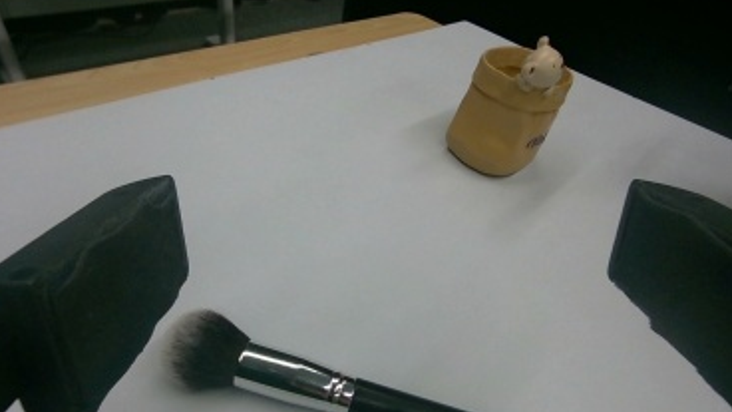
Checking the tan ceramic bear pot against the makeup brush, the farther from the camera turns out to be the tan ceramic bear pot.
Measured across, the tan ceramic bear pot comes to 6.5 centimeters.
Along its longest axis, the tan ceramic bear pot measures 10.2 centimeters.
